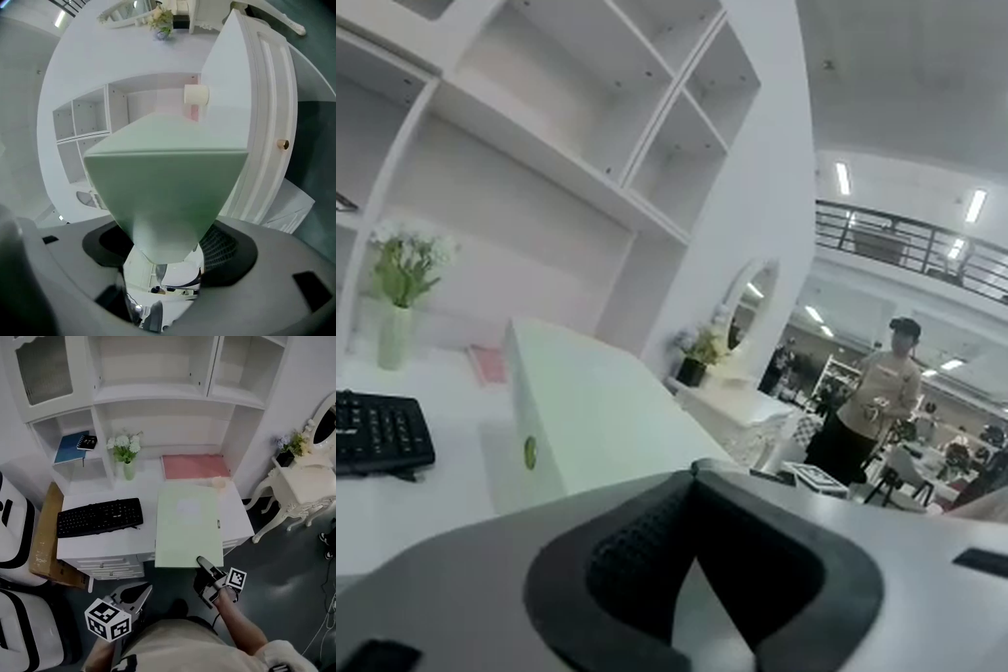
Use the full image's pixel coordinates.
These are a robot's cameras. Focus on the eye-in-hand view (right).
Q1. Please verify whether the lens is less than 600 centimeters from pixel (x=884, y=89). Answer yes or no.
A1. yes

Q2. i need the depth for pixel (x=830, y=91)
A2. Pixel (x=830, y=91) sits about 331.5 centimeters away.

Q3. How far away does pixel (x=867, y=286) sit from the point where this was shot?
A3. Approximately 368.9 centimeters.

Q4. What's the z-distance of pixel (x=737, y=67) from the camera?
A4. Approximately 71.4 centimeters.

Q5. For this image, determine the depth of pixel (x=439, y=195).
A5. Looks like 52.5 centimeters.

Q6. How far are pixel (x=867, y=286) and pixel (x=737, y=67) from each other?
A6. ~396.7 centimeters

